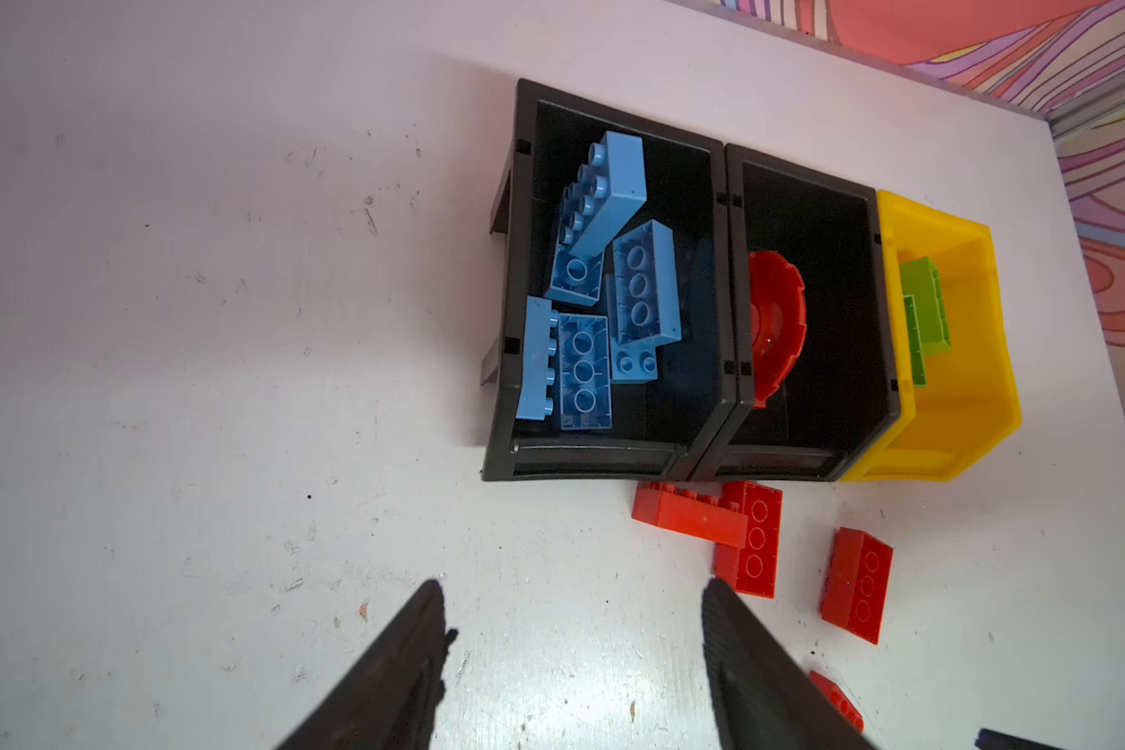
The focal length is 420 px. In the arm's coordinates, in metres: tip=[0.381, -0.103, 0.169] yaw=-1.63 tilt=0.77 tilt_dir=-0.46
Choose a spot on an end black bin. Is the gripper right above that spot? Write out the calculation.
End black bin: at (672, 412)
Spot straight below the gripper: (476, 525)
Offset right in the picture ~ 0.109 m
Offset up in the picture ~ 0.060 m
Picture right, in the arm's axes = (cos(yaw), sin(yaw)) = (cos(-1.63), sin(-1.63)) = (-0.059, -0.998)
Picture up, in the arm's axes = (-sin(yaw), cos(yaw)) = (0.998, -0.059)
Move = offset right * picture right + offset up * picture up = 0.109 * (-0.059, -0.998) + 0.060 * (0.998, -0.059) = (0.053, -0.112) m
Goal = tip + move = (0.381, -0.103) + (0.053, -0.112) = (0.434, -0.215) m
Distance to move = sqrt(0.053**2 + (-0.112)**2) = 0.124 m
Lined up (within 0.02 m)? 0.124 >= 0.02, so no
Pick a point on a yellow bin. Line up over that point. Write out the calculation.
Yellow bin: at (960, 415)
Spot straight below the gripper: (476, 525)
Offset right in the picture ~ 0.357 m
Offset up in the picture ~ 0.065 m
Picture right, in the arm's axes = (cos(yaw), sin(yaw)) = (cos(-1.63), sin(-1.63)) = (-0.059, -0.998)
Picture up, in the arm's axes = (-sin(yaw), cos(yaw)) = (0.998, -0.059)
Move = offset right * picture right + offset up * picture up = 0.357 * (-0.059, -0.998) + 0.065 * (0.998, -0.059) = (0.044, -0.360) m
Goal = tip + move = (0.381, -0.103) + (0.044, -0.360) = (0.425, -0.463) m
Distance to move = sqrt(0.044**2 + (-0.360)**2) = 0.363 m
Lined up before the move (within 0.02 m)? 0.363 >= 0.02, so no
